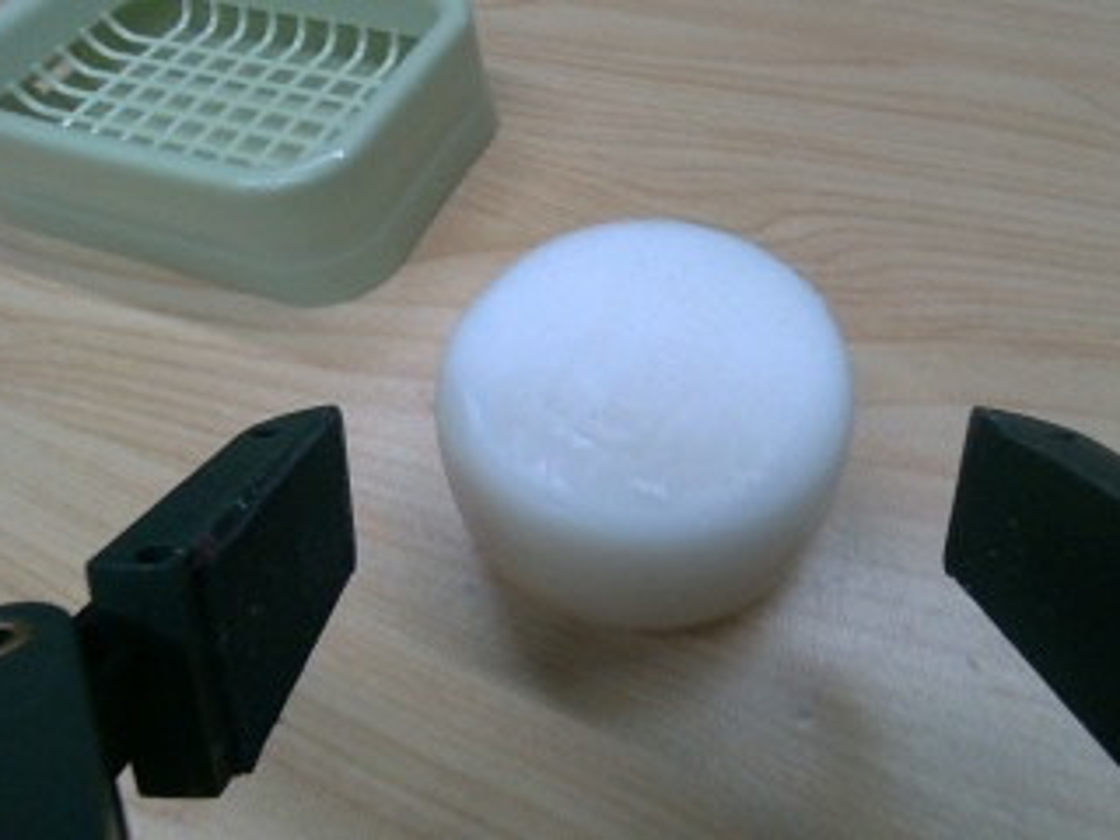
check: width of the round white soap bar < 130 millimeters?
yes

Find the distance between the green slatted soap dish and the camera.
185 millimeters, roughly.

